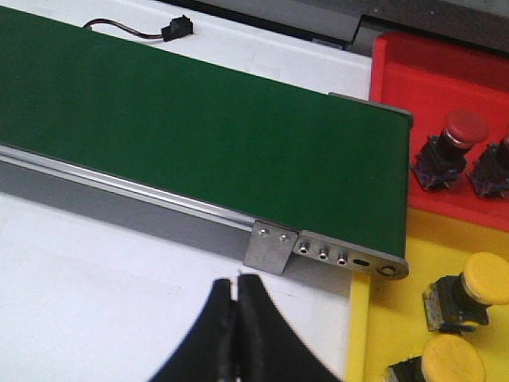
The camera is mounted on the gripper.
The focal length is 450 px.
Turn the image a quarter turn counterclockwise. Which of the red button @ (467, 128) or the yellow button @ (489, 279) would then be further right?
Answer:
The yellow button.
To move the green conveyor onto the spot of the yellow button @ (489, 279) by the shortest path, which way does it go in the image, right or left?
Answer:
Right.
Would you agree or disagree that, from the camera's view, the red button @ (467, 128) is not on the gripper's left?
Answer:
Agree.
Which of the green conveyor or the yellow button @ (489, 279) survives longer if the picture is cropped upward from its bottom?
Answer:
The green conveyor.
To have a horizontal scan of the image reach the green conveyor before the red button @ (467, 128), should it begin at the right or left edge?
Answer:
Left.
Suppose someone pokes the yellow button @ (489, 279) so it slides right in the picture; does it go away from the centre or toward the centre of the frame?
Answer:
Away from the centre.
